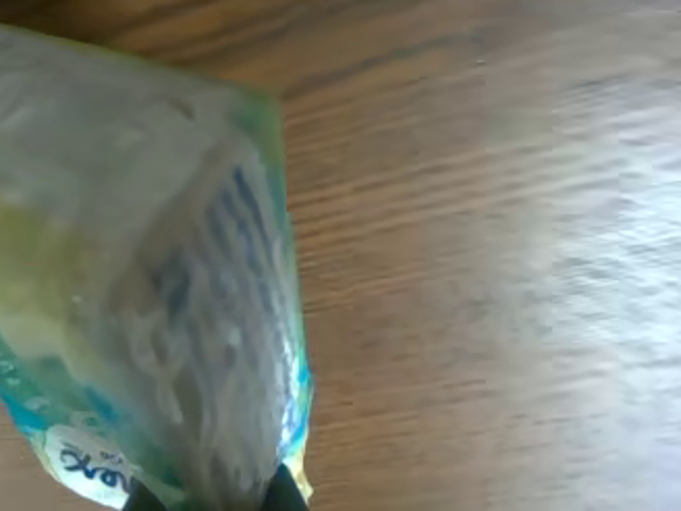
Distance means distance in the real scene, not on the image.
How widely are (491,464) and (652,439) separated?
3.4cm

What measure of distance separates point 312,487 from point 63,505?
0.065 meters

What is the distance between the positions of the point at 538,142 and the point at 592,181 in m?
0.013

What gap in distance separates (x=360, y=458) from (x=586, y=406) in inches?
1.95

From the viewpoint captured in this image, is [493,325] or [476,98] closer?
[476,98]

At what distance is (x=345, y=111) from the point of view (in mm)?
117

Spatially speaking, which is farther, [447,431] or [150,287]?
[447,431]

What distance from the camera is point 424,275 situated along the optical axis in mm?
135

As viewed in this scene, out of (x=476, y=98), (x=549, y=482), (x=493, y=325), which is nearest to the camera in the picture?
(x=476, y=98)

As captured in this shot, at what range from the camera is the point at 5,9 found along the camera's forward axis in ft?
0.340

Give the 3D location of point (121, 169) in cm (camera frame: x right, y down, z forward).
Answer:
(-2.8, -1.1, 8.3)

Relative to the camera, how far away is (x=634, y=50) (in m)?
0.116

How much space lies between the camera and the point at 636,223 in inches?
5.20

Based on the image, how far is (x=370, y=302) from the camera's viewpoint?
0.452ft

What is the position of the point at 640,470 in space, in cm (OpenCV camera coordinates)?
(6.6, 4.8, 16.5)

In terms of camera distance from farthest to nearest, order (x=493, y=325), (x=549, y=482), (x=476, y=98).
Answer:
(x=549, y=482) → (x=493, y=325) → (x=476, y=98)

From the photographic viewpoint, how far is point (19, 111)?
86 mm

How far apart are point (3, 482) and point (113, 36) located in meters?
0.120

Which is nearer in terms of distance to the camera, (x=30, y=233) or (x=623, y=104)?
(x=30, y=233)

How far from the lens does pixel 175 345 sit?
0.266ft

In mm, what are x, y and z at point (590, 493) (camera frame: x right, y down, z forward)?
(57, 55, 169)

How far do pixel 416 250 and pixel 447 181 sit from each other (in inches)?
0.58

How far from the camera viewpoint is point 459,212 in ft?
0.423
